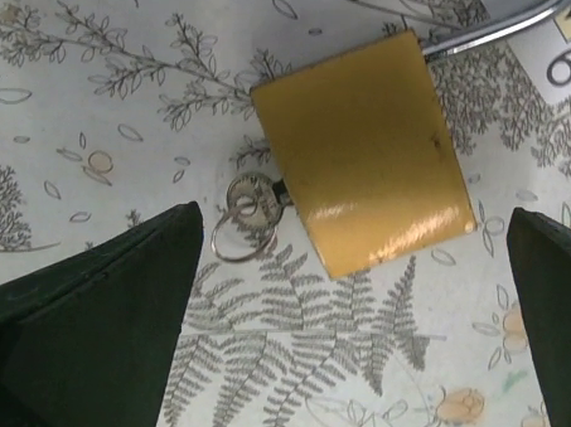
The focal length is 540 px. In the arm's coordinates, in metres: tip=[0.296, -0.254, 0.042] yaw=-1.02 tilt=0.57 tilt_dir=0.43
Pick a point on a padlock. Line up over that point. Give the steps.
Padlock: at (351, 117)
Spot straight below the gripper: (352, 204)
Error right in the image: about 0.000 m
Error up in the image: about 0.027 m
Image right, in the arm's axes = (cos(yaw), sin(yaw)) = (cos(-1.02), sin(-1.02)) = (0.523, -0.852)
Image up, in the arm's axes = (-sin(yaw), cos(yaw)) = (0.852, 0.523)
Move = error right * image right + error up * image up = 0.000 * (0.523, -0.852) + 0.027 * (0.852, 0.523) = (0.023, 0.014) m
Target = tip + move = (0.296, -0.254) + (0.023, 0.014) = (0.319, -0.240) m
Length of the move = sqrt(0.023^2 + 0.014^2) = 0.027 m
Lined up to begin with (within 0.02 m)? 0.027 >= 0.02, so no
